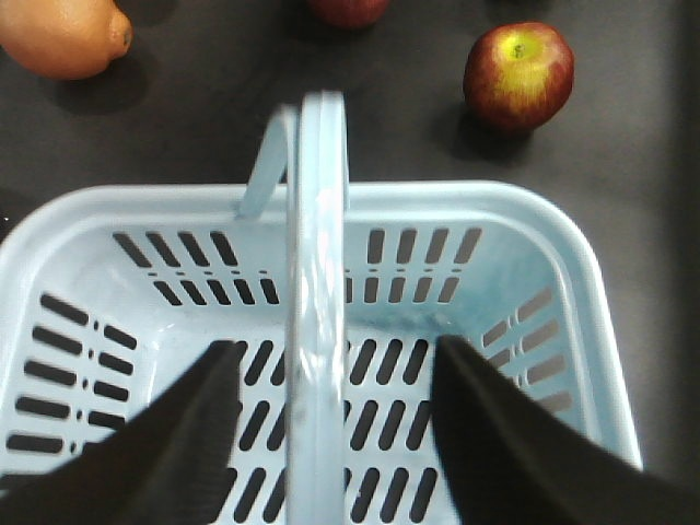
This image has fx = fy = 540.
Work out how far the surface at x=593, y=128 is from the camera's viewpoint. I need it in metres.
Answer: 0.444 metres
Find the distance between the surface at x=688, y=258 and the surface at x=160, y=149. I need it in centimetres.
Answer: 42.0 centimetres
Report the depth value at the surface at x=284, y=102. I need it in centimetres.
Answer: 47.3 centimetres
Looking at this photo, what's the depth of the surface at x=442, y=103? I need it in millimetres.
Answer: 463 millimetres
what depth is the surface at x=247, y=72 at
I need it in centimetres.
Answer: 48.9 centimetres
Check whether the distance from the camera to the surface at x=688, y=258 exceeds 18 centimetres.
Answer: yes
